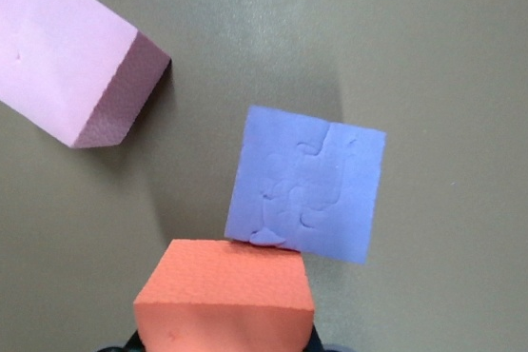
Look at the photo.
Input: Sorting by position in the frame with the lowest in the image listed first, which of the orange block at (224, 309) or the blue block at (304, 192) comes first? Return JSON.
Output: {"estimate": "the orange block"}
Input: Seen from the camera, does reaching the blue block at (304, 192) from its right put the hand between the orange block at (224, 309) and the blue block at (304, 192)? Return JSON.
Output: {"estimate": "no"}
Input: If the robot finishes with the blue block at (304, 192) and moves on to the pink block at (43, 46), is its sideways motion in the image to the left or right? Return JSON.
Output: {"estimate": "left"}
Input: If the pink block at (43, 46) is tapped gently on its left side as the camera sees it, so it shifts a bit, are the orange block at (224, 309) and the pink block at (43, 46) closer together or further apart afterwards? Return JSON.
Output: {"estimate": "closer together"}
